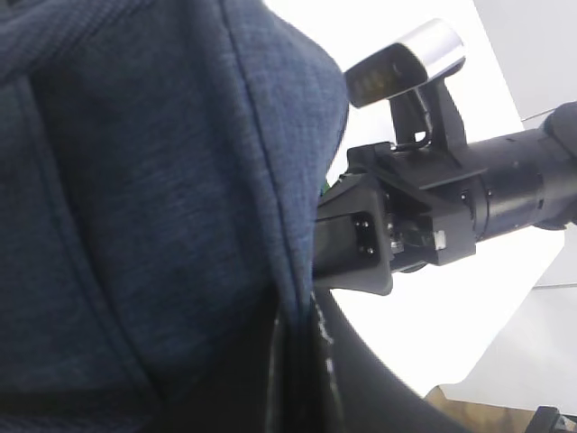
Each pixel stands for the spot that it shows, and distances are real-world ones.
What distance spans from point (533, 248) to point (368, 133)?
0.378m

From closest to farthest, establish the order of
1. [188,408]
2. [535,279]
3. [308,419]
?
[188,408] → [308,419] → [535,279]

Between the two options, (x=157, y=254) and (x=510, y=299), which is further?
(x=510, y=299)

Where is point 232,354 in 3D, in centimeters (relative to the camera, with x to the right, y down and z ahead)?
(-1.0, 2.9, 8.3)

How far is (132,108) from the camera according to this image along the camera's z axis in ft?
0.341

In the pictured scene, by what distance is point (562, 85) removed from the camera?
0.764 m

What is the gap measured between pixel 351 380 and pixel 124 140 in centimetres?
7.3

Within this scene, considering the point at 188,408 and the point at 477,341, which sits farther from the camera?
the point at 477,341

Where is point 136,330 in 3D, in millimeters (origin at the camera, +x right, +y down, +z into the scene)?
(-37, 31, 108)

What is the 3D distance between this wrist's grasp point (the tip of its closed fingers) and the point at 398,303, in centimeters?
40.3

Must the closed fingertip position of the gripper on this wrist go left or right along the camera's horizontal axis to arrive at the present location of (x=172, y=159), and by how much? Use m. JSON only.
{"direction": "left", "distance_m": 0.029}

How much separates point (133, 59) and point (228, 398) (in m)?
0.076

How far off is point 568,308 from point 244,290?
1261 millimetres

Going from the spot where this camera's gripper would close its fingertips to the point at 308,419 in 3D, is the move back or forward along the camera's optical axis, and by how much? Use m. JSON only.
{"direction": "back", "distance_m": 0.033}

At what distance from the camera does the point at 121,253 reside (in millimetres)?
106

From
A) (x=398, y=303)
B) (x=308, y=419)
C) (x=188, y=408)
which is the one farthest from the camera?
(x=398, y=303)

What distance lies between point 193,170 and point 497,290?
0.614 metres

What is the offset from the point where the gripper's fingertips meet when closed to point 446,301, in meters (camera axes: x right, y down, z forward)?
(0.192, 0.091, 0.426)

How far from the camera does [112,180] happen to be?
4.17 inches

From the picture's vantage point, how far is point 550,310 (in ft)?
3.793

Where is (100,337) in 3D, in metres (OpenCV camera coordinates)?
(-0.045, 0.032, 0.106)

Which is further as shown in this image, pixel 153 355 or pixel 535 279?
pixel 535 279

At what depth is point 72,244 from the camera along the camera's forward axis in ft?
0.342

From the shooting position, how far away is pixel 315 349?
0.086 meters

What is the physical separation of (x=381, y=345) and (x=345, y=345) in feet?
1.354

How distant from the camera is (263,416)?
6.3 centimetres

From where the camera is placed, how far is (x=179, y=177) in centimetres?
10.4
